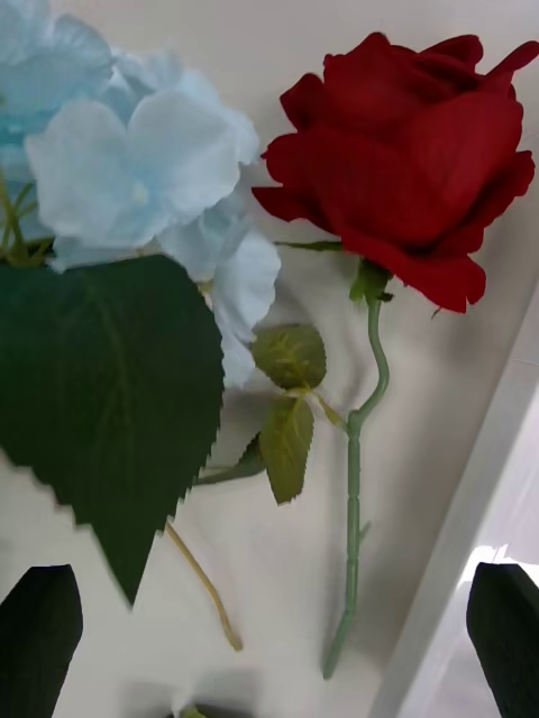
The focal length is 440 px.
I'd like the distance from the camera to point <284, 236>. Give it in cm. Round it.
19

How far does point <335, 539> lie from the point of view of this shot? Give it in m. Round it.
0.23

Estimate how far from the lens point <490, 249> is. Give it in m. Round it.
0.19

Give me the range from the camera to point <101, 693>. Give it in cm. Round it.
28

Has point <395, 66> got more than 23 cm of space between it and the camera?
No

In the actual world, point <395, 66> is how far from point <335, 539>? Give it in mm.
209

